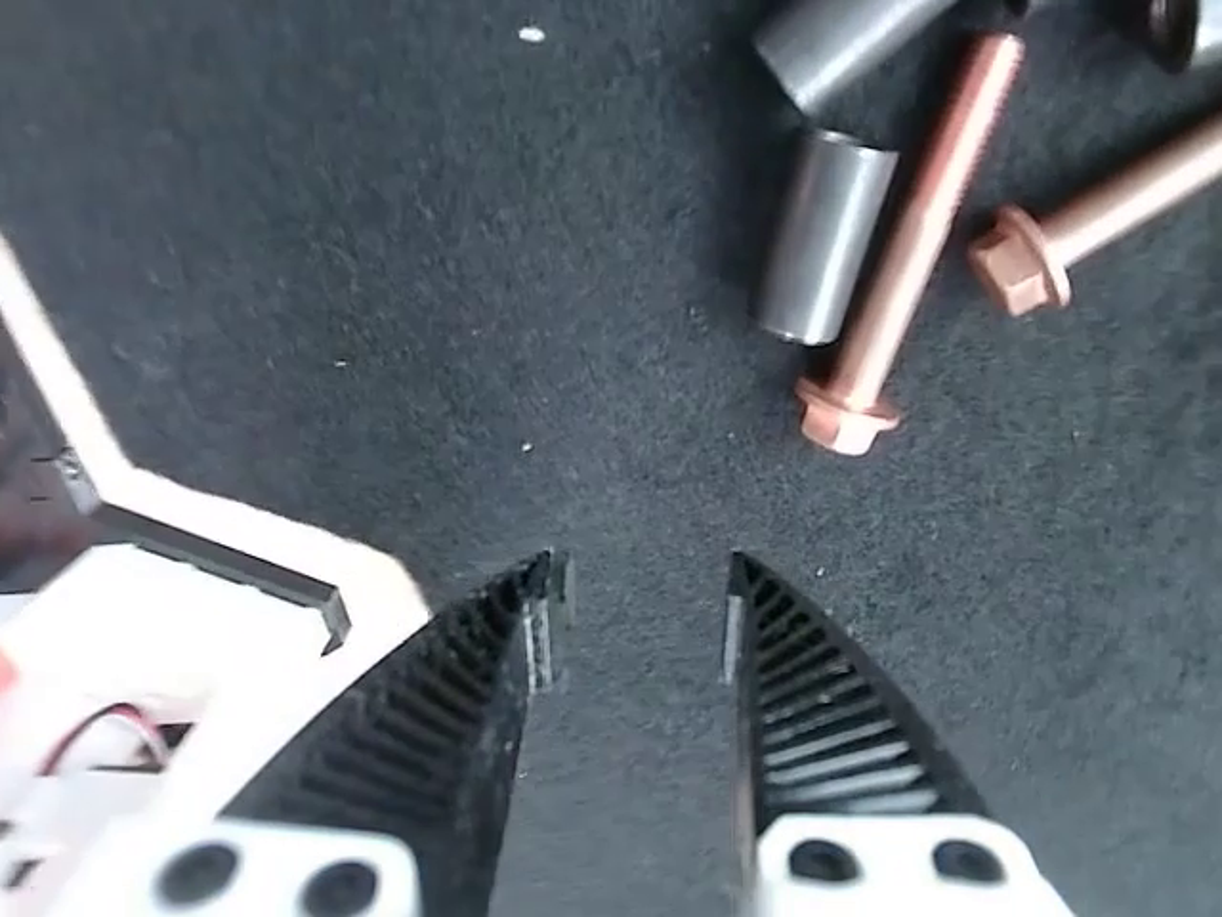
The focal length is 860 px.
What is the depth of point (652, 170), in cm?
17.2
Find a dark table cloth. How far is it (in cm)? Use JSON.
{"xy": [289, 230], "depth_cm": 18.0}
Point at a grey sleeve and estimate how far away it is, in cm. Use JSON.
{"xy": [825, 237], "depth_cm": 16.7}
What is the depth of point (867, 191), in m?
0.164
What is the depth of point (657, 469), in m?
0.205
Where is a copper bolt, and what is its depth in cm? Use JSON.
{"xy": [915, 251], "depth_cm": 17.3}
